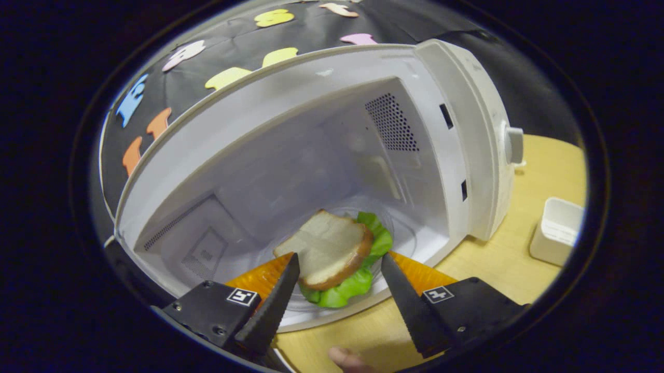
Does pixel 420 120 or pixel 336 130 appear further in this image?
pixel 336 130

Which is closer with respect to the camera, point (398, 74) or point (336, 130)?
point (398, 74)

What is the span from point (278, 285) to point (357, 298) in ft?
0.303

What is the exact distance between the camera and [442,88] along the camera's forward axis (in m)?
0.082

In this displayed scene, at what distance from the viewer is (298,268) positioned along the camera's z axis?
0.140 metres

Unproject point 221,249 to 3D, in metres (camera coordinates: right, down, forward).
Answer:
(-0.200, 0.120, 0.227)

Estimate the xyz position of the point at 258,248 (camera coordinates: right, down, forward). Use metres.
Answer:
(-0.159, 0.141, 0.306)

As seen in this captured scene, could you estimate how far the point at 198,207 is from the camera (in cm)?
22.0

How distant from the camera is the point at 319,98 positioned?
73mm

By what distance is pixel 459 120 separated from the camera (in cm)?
9.2

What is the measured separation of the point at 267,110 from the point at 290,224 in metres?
0.316

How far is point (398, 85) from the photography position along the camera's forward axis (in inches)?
3.33

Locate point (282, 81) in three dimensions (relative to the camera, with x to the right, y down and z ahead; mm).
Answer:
(-26, -62, 63)

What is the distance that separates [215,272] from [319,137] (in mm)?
333

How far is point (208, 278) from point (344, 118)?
0.319 m

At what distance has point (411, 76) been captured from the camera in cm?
7.8

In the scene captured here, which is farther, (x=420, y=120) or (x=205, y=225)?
(x=205, y=225)

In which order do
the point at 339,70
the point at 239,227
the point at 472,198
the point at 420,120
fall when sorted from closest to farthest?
the point at 339,70 → the point at 420,120 → the point at 472,198 → the point at 239,227

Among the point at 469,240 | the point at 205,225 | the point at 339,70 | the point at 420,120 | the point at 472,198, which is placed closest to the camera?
the point at 339,70

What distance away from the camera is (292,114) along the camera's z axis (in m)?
0.079

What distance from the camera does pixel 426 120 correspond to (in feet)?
0.300

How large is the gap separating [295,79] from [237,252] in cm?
32.4

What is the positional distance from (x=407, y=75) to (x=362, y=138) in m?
0.120
